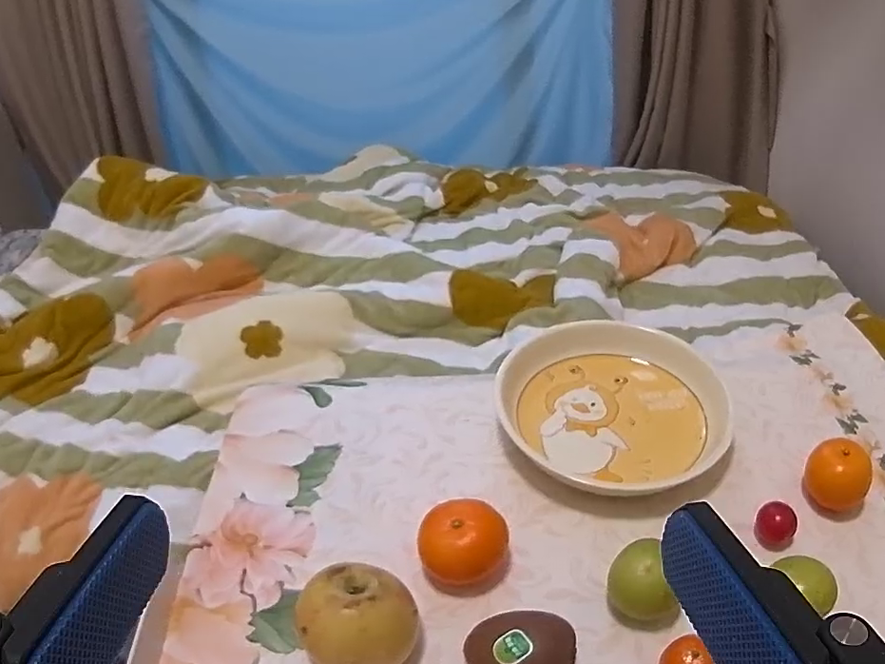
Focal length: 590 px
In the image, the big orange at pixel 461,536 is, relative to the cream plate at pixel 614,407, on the left.
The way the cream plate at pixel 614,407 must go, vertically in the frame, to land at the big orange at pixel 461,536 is down.
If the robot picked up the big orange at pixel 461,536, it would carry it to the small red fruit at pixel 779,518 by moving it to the right in the frame.
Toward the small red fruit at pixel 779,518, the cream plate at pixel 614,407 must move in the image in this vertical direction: down.
